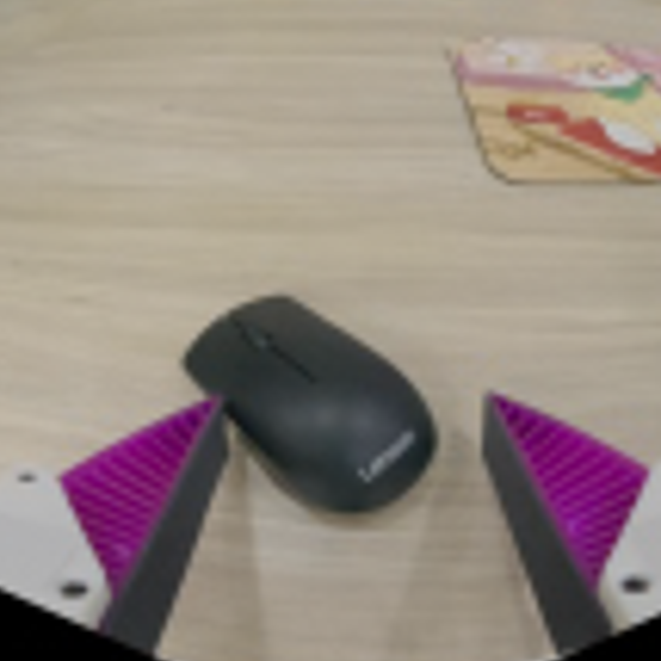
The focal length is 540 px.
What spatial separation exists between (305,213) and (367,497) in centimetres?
16.7

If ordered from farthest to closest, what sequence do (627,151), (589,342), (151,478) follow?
(627,151)
(589,342)
(151,478)

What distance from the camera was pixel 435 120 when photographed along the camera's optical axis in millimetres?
336

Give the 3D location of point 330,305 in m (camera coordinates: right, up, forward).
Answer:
(0.000, 0.011, 0.249)

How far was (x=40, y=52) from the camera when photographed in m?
0.440

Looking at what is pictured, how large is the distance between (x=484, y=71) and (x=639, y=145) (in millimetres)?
137

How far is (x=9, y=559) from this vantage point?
7.8 cm

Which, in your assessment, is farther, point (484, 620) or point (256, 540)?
point (256, 540)

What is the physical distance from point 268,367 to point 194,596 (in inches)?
3.57

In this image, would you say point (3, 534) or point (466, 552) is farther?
point (466, 552)

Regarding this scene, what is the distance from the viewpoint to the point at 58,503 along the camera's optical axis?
99mm

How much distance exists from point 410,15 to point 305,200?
0.949 feet

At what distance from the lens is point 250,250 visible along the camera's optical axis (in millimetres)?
271

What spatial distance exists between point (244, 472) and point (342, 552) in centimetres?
4.8

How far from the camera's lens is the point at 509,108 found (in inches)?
13.40

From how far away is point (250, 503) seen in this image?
0.195 metres

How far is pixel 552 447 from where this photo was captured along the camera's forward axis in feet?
0.421

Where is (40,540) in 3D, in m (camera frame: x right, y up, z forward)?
(-0.054, -0.043, 0.085)

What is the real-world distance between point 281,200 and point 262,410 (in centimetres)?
14.8

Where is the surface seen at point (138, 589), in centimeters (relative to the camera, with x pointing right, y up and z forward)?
(-3.5, -5.0, 8.6)

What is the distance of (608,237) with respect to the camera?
26.7cm

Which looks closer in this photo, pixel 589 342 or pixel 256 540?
pixel 256 540

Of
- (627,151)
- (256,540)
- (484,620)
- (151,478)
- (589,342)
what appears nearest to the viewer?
(151,478)
